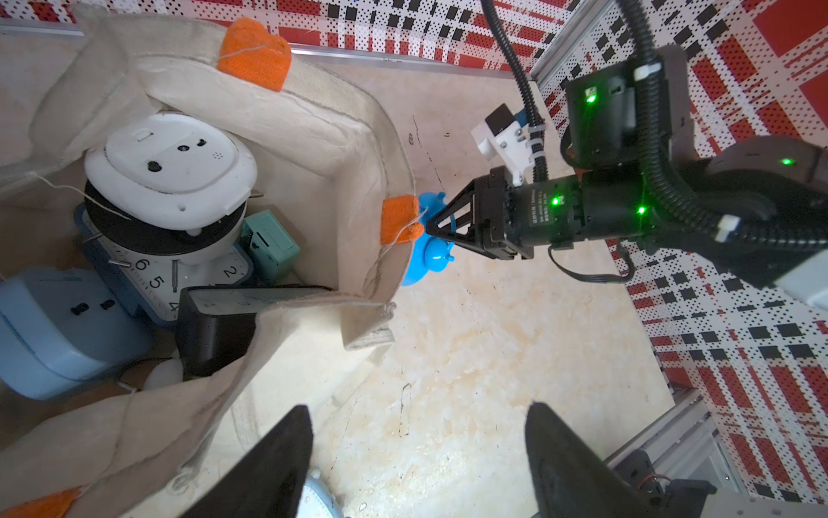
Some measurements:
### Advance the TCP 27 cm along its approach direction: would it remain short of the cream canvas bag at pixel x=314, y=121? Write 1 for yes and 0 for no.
0

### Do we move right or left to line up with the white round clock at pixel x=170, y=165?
Left.

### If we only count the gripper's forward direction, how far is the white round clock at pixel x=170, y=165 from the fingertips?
Around 17.4 cm.

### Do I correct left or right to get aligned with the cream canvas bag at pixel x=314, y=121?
Left.

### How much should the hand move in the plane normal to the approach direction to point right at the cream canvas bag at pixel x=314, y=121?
8.5 cm left and 7.3 cm up.

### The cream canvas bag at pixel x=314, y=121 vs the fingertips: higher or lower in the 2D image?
Higher.

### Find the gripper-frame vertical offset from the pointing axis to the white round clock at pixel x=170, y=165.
4.4 cm up.

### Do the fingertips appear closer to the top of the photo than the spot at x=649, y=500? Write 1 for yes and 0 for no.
1.

